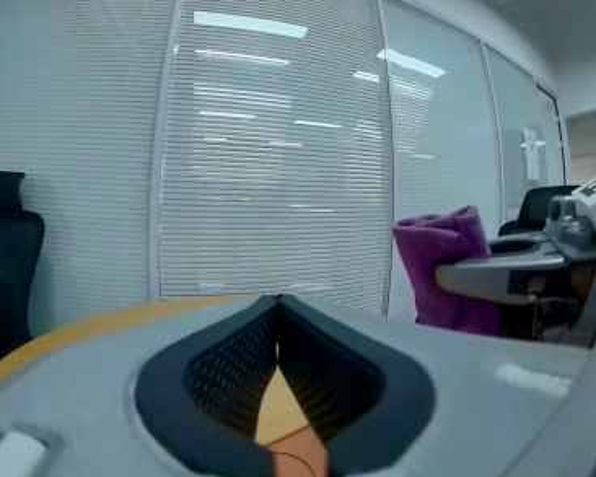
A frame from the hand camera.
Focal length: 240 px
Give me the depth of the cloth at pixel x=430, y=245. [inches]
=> 7.6 inches
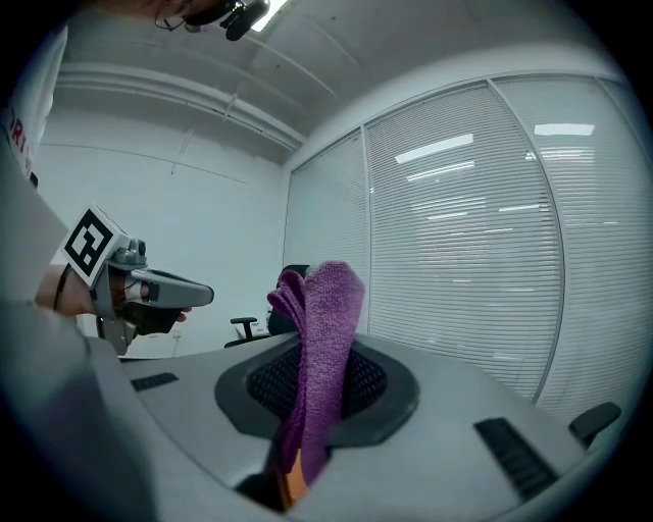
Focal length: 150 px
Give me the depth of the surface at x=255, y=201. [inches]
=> 71.0 inches
